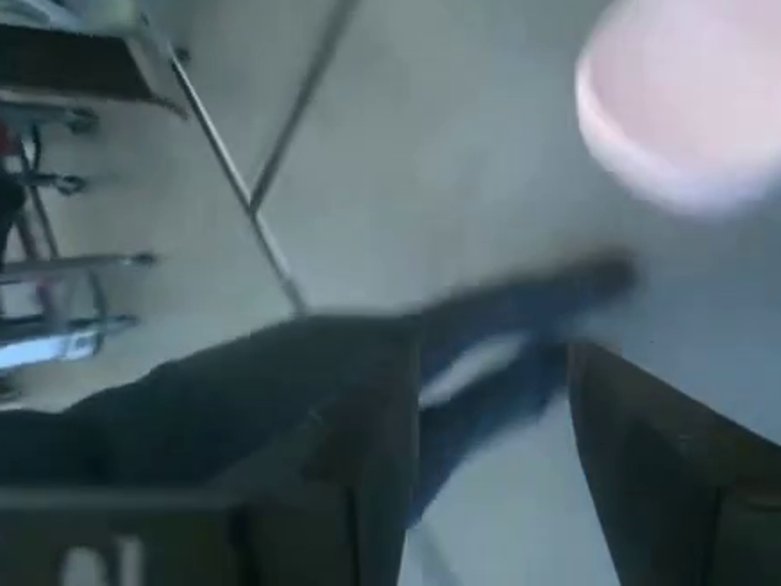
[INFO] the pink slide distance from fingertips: 6 in
